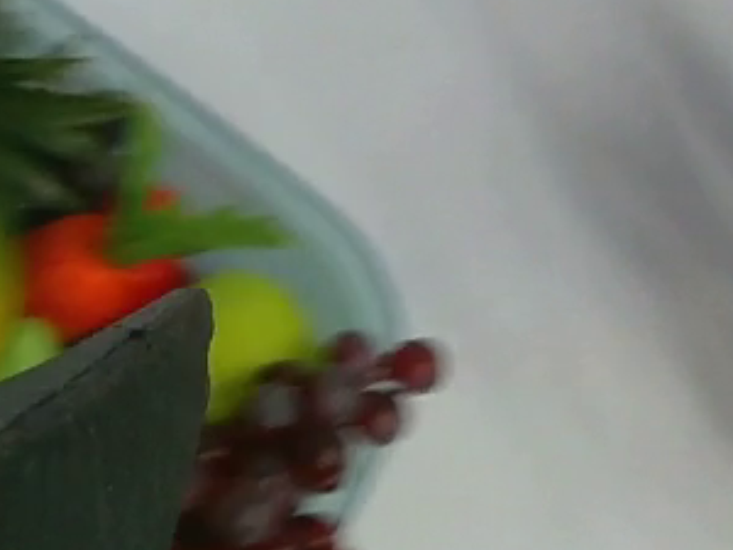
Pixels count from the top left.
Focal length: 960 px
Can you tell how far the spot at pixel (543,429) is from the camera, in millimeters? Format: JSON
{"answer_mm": 446}
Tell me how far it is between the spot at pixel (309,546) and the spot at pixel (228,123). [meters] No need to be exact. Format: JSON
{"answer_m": 0.21}
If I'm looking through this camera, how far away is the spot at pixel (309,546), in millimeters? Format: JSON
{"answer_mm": 309}
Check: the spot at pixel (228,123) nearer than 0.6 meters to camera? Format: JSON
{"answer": true}
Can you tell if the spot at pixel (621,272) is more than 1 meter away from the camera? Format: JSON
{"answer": false}
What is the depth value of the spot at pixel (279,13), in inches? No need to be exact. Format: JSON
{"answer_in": 18}
